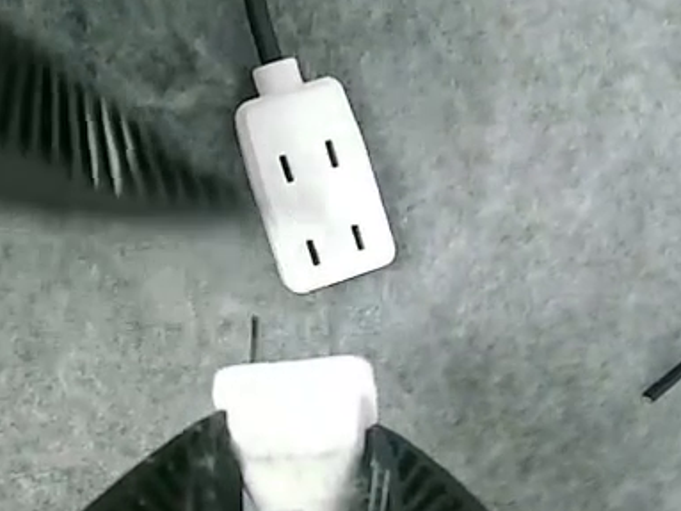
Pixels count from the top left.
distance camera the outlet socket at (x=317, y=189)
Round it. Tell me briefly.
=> In this image, the depth of the outlet socket at (x=317, y=189) is roughly 20 cm.
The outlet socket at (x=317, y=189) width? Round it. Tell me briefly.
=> A gripper closing on the outlet socket at (x=317, y=189) needs an opening of about 3 cm.
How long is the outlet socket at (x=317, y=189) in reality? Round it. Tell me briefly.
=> Physically, the outlet socket at (x=317, y=189) is about 6 cm in length.
